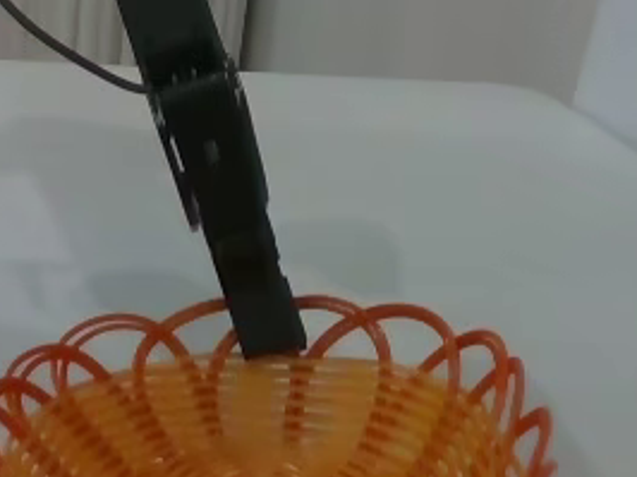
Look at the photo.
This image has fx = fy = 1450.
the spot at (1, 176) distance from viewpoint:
68cm
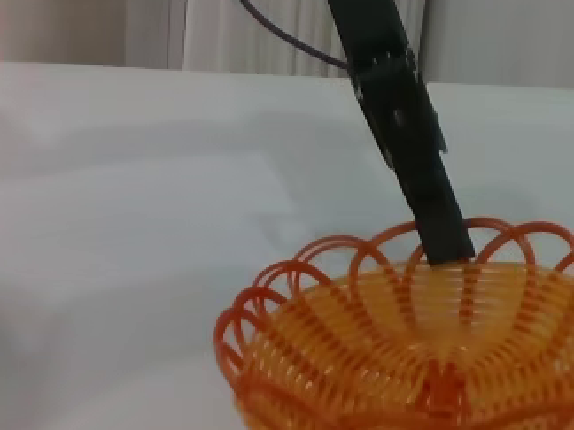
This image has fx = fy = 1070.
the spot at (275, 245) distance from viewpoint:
57cm
